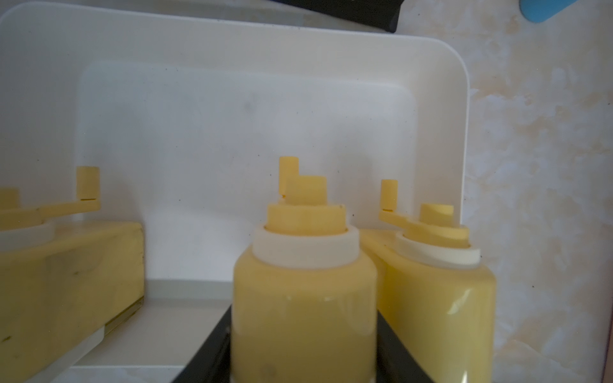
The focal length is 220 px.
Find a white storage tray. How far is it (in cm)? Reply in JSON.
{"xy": [179, 102], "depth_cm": 15.5}
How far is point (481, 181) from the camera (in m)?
0.172
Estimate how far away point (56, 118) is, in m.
0.142
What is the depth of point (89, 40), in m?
0.135
